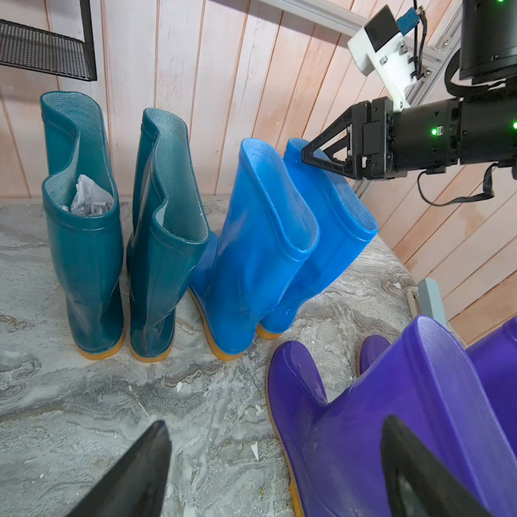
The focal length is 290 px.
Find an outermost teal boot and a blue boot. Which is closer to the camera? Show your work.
Outermost teal boot: pixel (86, 239), depth ≈ 21.4 cm
Blue boot: pixel (250, 264), depth ≈ 31.6 cm
Depths: 21.4 < 31.6
Closer: outermost teal boot
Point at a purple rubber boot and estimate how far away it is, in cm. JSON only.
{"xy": [422, 384], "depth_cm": 21.5}
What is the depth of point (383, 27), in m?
0.270
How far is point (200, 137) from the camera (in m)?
0.597
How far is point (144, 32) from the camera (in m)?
0.440
